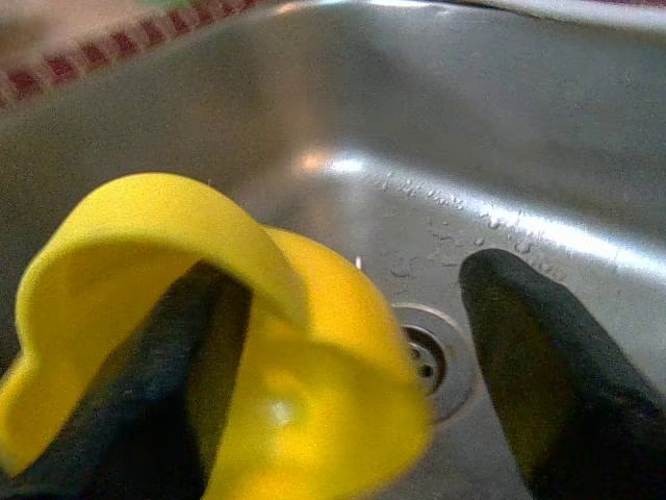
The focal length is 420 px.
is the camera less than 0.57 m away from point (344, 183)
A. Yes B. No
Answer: A
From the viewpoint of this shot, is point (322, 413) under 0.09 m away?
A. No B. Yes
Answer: A
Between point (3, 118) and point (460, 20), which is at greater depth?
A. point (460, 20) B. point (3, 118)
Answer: A
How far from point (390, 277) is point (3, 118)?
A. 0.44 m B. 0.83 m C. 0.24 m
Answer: C
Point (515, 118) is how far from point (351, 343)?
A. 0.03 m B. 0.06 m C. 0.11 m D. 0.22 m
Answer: D
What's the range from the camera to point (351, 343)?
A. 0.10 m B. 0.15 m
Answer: A
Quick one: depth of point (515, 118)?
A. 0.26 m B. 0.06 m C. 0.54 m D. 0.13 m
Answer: A
